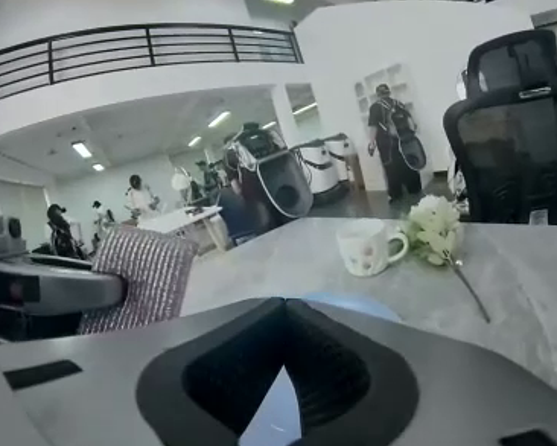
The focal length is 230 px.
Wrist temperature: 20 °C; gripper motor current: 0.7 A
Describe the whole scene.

A dark gripper reaches over a pale tabletop holding a white cup, a stem of pale flowers and a textured, shiny cloth-like item held by another gripper-like device at the left. Behind it is a large white room with several people, tables and office chairs. A balcony with a black railing runs along the upper left.

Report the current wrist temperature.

The wrist temperature is 20 °C.

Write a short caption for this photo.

Gripper over a table in a busy workspace

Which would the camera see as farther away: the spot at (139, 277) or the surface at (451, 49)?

The surface at (451, 49).

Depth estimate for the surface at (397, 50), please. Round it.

About 2.6 metres.

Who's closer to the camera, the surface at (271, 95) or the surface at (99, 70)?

The surface at (99, 70).

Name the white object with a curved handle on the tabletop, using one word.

Mug

